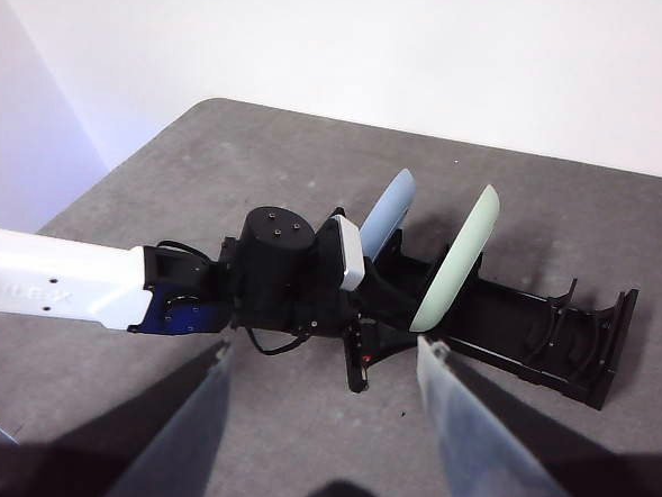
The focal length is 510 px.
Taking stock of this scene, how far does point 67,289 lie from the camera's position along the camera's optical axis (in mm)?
374

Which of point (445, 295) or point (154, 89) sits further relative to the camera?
point (154, 89)

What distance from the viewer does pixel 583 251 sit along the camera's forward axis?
27.97 inches

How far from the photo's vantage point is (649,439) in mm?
529

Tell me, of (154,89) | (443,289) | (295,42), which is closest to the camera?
(443,289)

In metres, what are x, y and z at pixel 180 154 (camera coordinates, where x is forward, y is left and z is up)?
(1.046, 0.309, 0.193)

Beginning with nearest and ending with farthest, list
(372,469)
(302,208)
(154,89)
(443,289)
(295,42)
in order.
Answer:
(443,289) < (372,469) < (302,208) < (295,42) < (154,89)

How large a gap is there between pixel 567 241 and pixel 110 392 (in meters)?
0.666

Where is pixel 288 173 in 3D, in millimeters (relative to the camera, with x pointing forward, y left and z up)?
(946, 80, 139)

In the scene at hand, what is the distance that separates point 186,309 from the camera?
0.418 metres

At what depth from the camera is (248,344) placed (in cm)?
69.6

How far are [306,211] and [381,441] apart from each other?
415 mm

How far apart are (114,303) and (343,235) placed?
0.609 ft

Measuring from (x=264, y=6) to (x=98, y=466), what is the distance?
100.1 centimetres

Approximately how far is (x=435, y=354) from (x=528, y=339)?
547 mm

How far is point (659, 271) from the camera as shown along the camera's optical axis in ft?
2.190

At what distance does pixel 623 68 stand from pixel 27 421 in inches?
36.89

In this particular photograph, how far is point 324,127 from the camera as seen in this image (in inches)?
40.70

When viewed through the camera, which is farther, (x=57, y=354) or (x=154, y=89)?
(x=154, y=89)

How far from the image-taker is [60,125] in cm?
151.8

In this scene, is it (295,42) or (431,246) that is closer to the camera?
(431,246)

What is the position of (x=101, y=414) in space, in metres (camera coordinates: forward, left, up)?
(0.657, 0.296, -0.214)

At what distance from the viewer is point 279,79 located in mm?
1055
